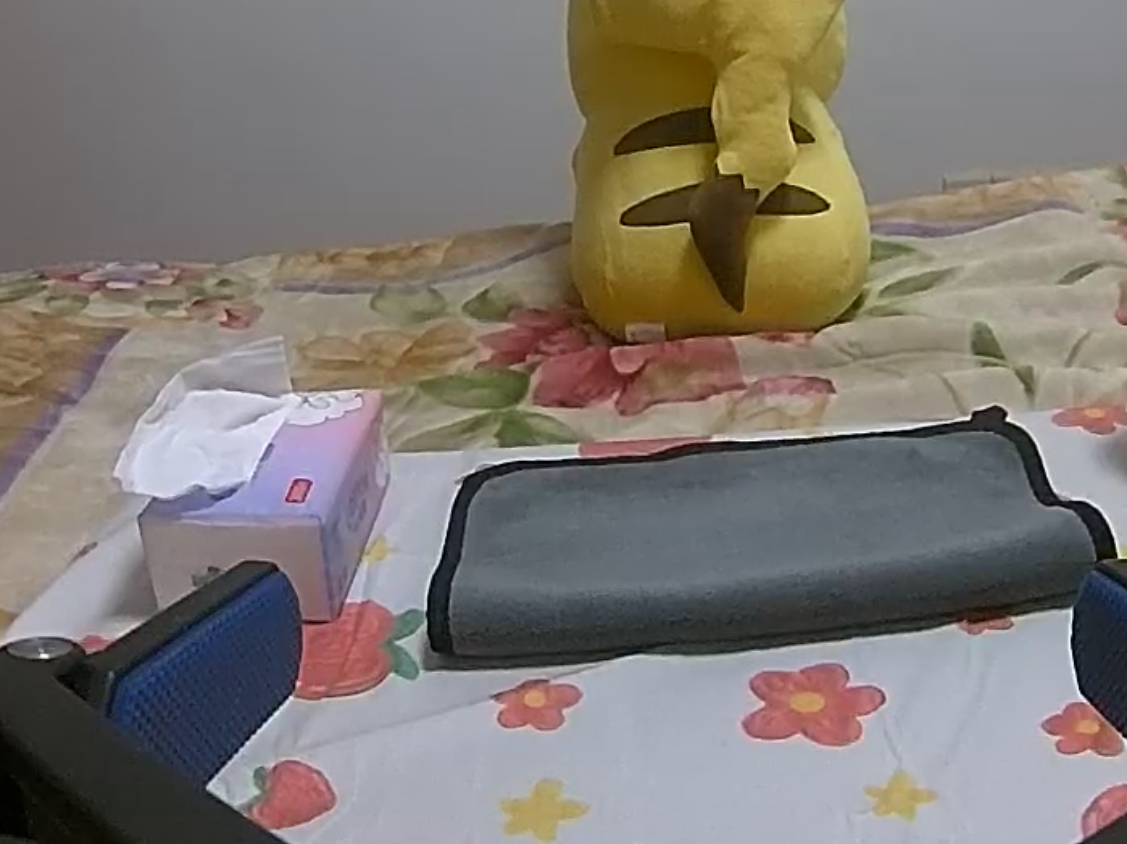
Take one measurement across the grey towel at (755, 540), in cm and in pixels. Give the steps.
True span: about 29.5 cm
Endpoints: (435, 576), (1084, 505)
Span in the image = sqrt((1084 - 435)^2 + (576 - 505)^2) = 653 px
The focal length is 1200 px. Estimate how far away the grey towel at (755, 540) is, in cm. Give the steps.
Distance = focal length * true span / span in the image = 1200 * 29.5 / 653 = 54.2 cm
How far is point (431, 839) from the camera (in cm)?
37.5
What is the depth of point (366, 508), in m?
0.584
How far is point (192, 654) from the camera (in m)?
0.110
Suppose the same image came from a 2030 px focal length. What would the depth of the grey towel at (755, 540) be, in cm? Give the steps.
Distance = focal length * true span / span in the image = 2030 * 29.5 / 653 = 91.7 cm
